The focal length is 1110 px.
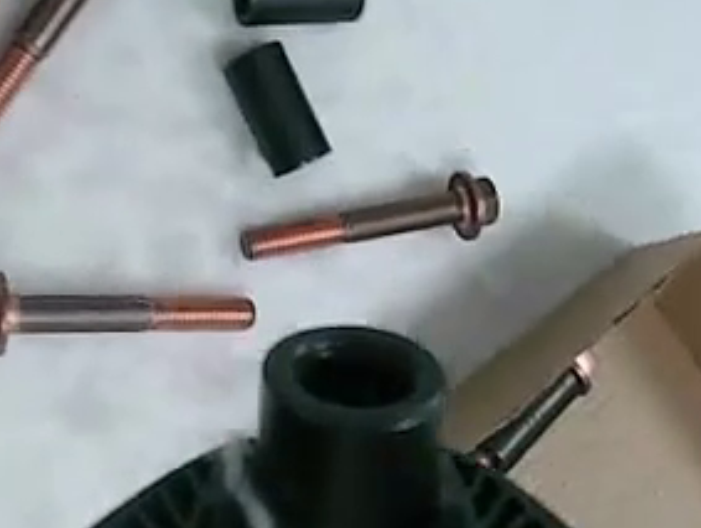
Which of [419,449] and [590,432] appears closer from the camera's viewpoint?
[419,449]

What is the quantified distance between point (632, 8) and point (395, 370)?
0.902 ft

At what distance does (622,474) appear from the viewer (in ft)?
1.135

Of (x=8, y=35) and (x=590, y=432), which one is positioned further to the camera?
(x=590, y=432)

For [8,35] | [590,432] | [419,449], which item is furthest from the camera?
[590,432]

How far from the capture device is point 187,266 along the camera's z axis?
0.988 ft

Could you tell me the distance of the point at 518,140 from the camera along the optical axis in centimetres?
34.5

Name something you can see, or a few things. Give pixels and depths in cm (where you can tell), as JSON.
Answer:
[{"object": "black sleeve", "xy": [350, 387]}, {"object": "bolts", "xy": [110, 313], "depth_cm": 28.3}]

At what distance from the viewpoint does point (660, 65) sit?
370mm

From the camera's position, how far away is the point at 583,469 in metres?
0.340

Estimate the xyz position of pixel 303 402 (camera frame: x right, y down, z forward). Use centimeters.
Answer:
(-0.5, 1.4, 11.2)

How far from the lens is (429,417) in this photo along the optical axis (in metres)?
0.114

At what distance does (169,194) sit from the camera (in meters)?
0.301

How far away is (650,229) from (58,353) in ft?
0.625

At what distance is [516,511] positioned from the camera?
117 millimetres

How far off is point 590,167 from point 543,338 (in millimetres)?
62

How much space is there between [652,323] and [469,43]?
0.106 meters

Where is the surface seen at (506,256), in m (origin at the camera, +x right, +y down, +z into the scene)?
(0.047, -0.002, 0.339)
